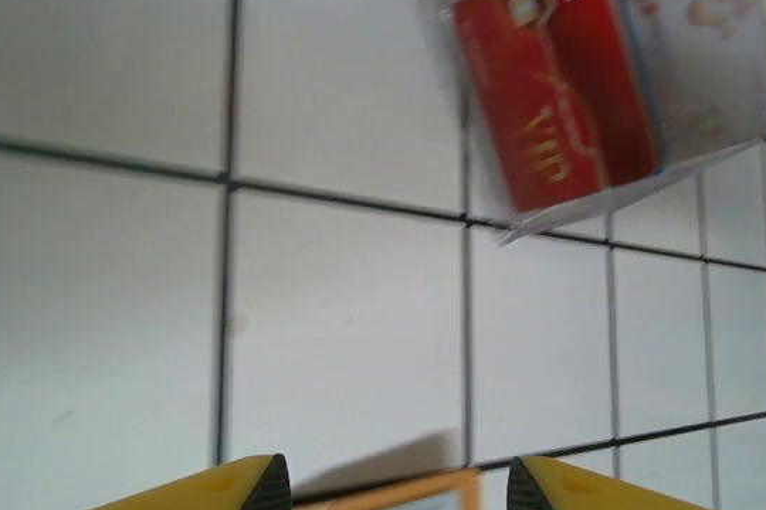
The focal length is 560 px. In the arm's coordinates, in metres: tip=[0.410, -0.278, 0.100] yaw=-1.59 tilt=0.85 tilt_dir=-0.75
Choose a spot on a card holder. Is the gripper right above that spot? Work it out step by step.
Card holder: at (563, 91)
Where the gripper would land: (211, 425)
Gap right in the picture ≈ 0.115 m
Gap up in the picture ≈ 0.121 m
Picture right, in the arm's axes = (cos(yaw), sin(yaw)) = (cos(-1.59), sin(-1.59)) = (-0.019, -1.000)
Picture up, in the arm's axes = (-sin(yaw), cos(yaw)) = (1.000, -0.019)
Move = gap right * picture right + gap up * picture up = 0.115 * (-0.019, -1.000) + 0.121 * (1.000, -0.019) = (0.119, -0.117) m
New position = tip + move = (0.410, -0.278) + (0.119, -0.117) = (0.529, -0.395) m
Distance to move = sqrt(0.119^2 + (-0.117)^2) = 0.167 m
Lined up (within 0.02 m)? 0.167 >= 0.02, so no
